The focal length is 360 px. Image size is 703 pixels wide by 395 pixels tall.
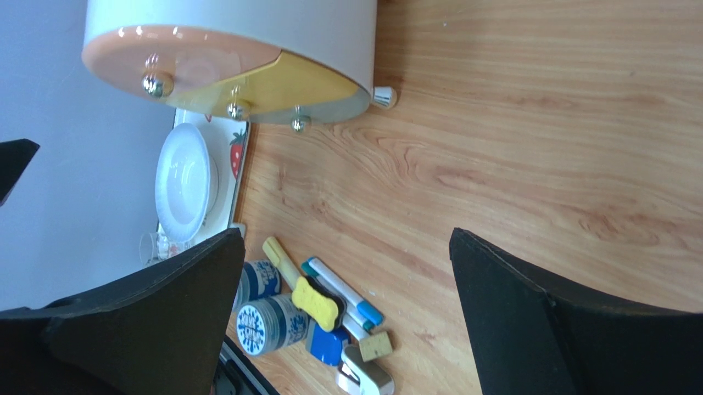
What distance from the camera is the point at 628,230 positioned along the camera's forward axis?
0.247 m

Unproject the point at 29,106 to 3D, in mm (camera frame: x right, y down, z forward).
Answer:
(-524, -149, 580)

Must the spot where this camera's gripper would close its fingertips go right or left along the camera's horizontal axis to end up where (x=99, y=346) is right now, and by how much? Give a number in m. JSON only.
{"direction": "left", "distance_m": 0.045}

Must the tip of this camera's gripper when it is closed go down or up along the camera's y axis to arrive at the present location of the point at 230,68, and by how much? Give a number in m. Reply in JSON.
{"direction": "up", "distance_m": 0.108}

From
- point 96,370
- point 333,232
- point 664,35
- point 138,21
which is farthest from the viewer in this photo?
point 333,232

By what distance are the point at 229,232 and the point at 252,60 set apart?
14.6 centimetres

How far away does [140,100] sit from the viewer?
68.3 centimetres

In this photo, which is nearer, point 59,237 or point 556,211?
point 556,211

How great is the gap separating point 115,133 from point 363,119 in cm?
53.6

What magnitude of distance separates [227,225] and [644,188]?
1.717 ft

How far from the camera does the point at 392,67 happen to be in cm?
38.3

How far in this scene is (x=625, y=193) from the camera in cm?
24.9

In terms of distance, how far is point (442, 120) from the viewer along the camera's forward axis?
1.127 feet

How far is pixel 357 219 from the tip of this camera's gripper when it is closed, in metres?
0.260

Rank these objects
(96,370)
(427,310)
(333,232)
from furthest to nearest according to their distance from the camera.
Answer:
(333,232) > (427,310) > (96,370)

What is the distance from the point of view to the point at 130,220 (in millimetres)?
748

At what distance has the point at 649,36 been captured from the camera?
0.243 metres

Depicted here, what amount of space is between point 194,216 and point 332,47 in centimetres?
48.6

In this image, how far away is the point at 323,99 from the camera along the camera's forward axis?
306mm

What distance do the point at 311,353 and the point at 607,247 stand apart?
0.325 m

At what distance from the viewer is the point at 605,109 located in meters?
0.258

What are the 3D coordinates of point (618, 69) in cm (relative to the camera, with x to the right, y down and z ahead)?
(19.7, -9.2, 25.4)

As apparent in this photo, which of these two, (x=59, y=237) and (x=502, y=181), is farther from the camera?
(x=59, y=237)

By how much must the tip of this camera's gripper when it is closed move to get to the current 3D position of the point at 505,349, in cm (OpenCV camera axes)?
(4.4, 2.5, -5.3)

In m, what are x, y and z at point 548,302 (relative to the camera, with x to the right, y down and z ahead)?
(0.043, 0.023, 0.075)

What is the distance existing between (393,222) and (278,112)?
0.542 feet

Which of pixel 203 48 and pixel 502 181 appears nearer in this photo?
pixel 203 48
